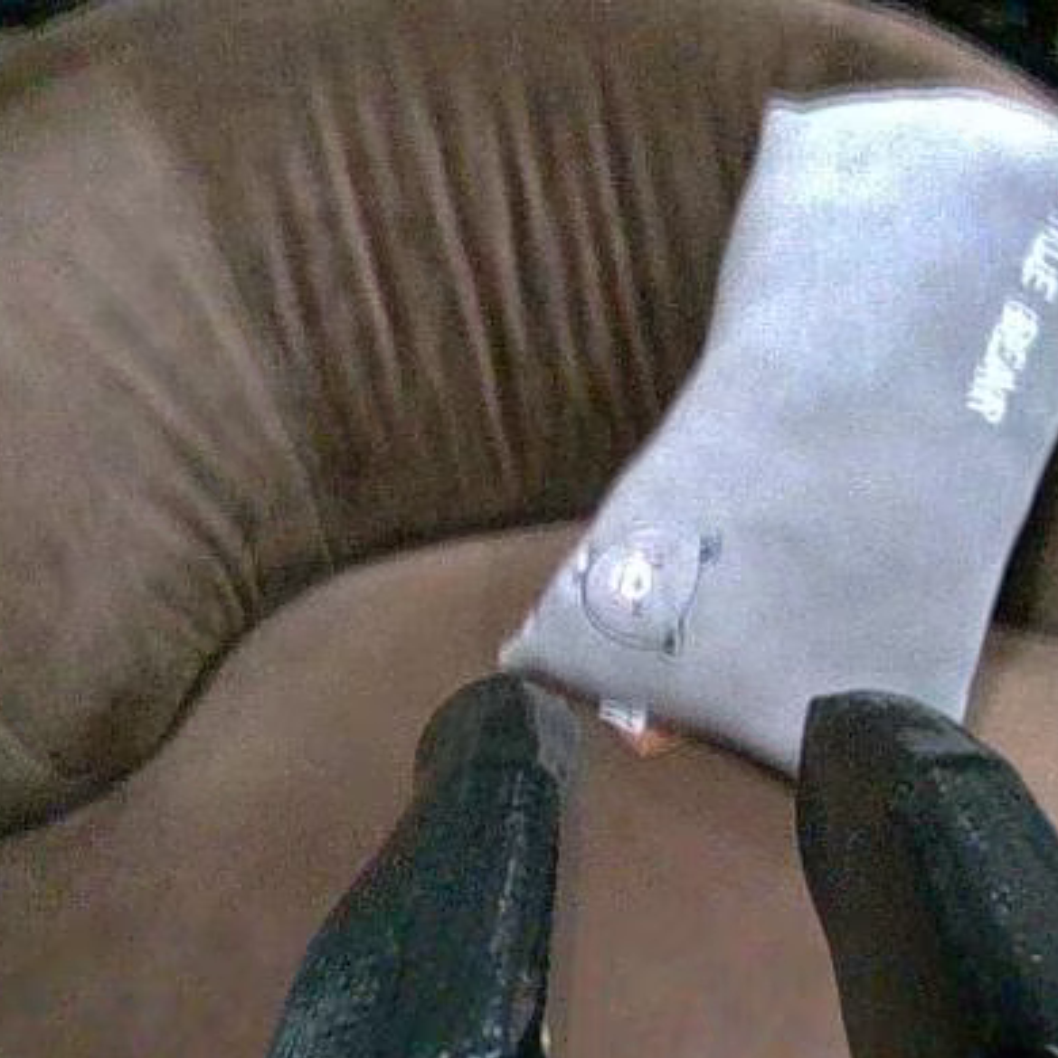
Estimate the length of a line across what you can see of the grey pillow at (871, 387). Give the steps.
Actual span ≈ 40.2 cm
Opposite edges: (708, 733), (1008, 101)
Span in pixels = √((1008 - 708)² + (733 - 101)²) = 700 px
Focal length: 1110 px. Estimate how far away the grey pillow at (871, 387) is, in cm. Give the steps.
Distance = focal length · actual span / span in pixels = 1110 · 40.2 / 700 = 63.7 cm
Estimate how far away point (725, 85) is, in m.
0.74
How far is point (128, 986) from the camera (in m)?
0.53
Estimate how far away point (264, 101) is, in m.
0.69
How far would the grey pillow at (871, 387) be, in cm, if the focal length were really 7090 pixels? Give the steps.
Distance = focal length · actual span / span in pixels = 7090 · 40.2 / 700 = 407.2 cm
